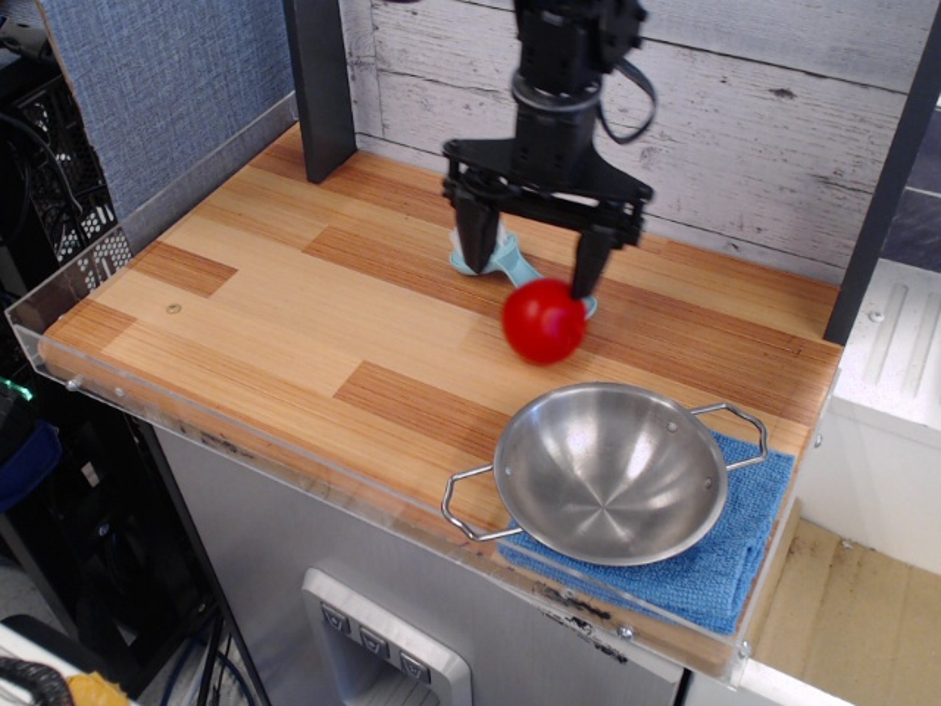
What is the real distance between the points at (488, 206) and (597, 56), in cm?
9.3
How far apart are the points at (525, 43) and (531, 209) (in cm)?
8.5
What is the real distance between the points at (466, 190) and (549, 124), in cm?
5.8
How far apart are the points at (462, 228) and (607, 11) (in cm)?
13.4
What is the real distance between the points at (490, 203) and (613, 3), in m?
0.121
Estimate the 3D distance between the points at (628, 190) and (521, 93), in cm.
6.9
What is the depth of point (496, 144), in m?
0.426
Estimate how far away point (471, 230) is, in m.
0.437
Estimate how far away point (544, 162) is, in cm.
39.8
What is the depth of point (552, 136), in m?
0.388
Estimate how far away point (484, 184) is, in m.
0.433
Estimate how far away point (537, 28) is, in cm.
35.7
